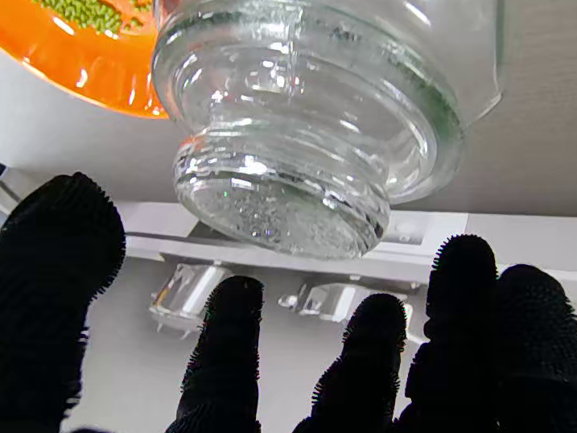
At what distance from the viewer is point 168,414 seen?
0.471 m

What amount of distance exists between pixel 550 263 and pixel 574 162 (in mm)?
101

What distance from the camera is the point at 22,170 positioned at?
33.20 inches

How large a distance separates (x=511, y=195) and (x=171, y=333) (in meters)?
0.411

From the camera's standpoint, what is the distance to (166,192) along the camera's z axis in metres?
0.724

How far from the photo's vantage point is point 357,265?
481 millimetres

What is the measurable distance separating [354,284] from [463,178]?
0.508ft

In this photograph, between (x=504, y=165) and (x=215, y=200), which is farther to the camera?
(x=504, y=165)

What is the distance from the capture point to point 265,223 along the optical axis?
124 millimetres

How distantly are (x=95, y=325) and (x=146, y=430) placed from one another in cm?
20.1

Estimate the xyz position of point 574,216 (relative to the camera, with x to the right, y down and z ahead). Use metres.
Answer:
(0.273, 0.000, 0.406)

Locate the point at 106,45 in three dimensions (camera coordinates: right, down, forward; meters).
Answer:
(-0.144, -0.136, 0.352)

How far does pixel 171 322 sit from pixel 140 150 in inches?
8.94

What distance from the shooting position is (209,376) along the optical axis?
11.4cm

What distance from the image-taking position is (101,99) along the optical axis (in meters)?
0.357

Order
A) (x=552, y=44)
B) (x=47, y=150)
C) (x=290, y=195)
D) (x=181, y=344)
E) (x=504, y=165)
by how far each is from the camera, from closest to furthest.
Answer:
(x=290, y=195) < (x=552, y=44) < (x=504, y=165) < (x=181, y=344) < (x=47, y=150)

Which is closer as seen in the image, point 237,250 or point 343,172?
point 343,172

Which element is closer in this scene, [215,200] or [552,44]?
[215,200]

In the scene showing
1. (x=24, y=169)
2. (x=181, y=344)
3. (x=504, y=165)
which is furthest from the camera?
(x=24, y=169)

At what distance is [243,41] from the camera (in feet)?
0.348

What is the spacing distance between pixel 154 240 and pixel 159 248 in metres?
0.027

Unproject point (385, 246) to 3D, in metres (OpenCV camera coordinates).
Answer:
(0.107, 0.033, 0.482)

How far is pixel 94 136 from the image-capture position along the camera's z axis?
23.48 inches
